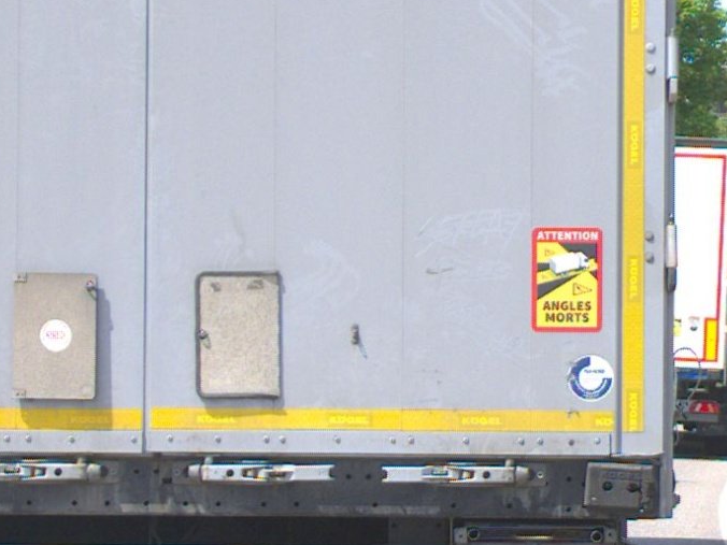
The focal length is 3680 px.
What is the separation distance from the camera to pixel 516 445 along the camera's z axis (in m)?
8.77

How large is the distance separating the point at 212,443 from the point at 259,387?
33 centimetres

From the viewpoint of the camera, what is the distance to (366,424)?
879cm

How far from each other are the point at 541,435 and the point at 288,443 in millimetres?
604

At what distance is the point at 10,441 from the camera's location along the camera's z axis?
348 inches

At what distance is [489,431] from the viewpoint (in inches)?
346

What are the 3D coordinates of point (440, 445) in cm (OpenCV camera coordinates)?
(18, 41, 879)

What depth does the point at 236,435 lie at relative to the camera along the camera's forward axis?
8.80m

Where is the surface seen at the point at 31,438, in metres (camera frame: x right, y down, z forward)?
(-0.79, 0.39, 8.83)

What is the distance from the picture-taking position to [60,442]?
8.84m

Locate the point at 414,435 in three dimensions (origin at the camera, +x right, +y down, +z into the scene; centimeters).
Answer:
(12, 39, 880)

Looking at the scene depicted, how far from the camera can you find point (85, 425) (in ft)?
28.9

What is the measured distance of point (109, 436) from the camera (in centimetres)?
882

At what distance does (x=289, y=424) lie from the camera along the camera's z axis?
8783 millimetres
